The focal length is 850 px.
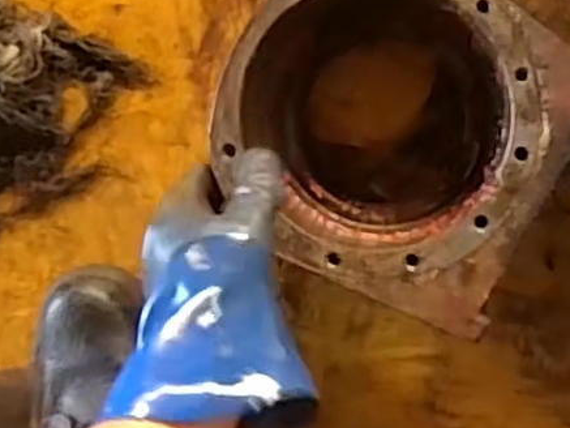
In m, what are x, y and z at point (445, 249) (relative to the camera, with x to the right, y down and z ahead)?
(0.105, 0.023, 0.551)

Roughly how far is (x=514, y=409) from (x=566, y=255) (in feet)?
0.400

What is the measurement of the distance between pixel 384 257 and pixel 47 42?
0.307 metres

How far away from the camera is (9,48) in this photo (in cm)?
65.1

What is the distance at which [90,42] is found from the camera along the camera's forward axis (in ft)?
2.214

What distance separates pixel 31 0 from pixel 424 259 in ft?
1.221

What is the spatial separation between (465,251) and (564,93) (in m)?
0.120

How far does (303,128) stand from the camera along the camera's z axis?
0.657 metres

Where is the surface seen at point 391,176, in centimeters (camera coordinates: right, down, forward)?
(8.3, -2.9, 65.2)

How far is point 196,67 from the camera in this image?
2.203 feet

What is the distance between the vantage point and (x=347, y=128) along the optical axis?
25.83 inches

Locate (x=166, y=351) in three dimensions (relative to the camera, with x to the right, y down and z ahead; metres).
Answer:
(-0.057, 0.066, 0.437)

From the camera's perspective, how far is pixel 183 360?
0.431 metres

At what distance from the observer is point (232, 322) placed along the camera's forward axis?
1.481ft

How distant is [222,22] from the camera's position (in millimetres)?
667

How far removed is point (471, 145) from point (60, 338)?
33.1 cm

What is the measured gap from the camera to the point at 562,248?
63.1 cm

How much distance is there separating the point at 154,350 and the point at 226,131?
0.592 feet
